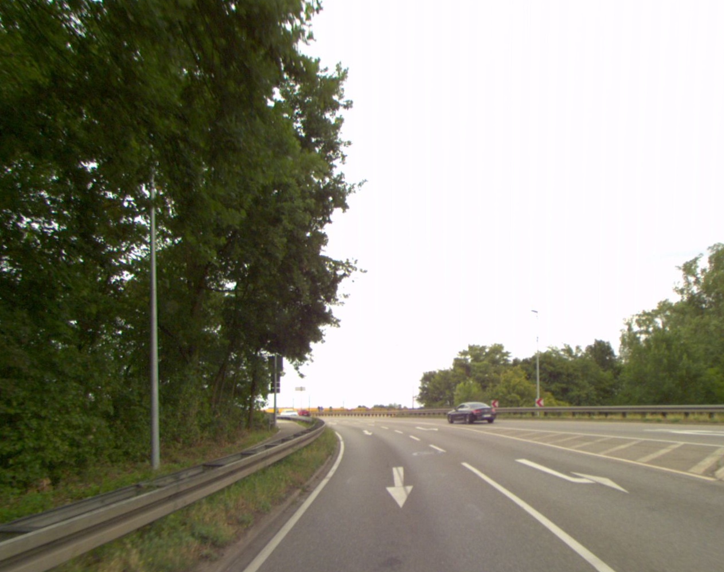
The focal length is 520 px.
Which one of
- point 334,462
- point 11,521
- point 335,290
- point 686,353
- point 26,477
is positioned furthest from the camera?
point 686,353

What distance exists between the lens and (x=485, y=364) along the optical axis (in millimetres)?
59466

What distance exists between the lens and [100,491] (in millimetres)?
9254

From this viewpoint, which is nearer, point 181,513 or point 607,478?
point 181,513

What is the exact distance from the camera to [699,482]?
7.99 meters

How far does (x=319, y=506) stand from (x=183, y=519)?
3093 mm

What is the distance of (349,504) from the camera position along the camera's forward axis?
831 cm

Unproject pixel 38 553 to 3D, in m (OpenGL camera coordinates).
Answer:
(-2.14, -1.77, -3.41)

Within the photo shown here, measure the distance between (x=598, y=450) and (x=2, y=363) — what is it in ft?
44.4

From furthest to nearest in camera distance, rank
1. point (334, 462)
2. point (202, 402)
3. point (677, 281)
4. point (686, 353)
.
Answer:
point (677, 281), point (686, 353), point (202, 402), point (334, 462)

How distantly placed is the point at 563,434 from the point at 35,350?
57.1 ft

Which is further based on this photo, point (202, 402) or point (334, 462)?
point (202, 402)

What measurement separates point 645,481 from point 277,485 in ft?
21.5

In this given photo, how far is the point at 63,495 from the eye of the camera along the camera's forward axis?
823 centimetres

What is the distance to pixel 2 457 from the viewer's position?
26.8 ft

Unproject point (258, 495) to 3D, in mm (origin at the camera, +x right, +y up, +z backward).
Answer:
(-1531, -3109, -7522)

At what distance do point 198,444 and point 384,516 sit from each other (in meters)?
12.3

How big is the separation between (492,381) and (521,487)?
1782 inches

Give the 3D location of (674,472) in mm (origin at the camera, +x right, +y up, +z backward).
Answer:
(6065, -3481, -9005)

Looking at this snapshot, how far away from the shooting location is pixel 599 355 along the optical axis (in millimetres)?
74674

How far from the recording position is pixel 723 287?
214 feet

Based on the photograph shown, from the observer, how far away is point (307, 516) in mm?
7527

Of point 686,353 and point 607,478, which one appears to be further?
point 686,353
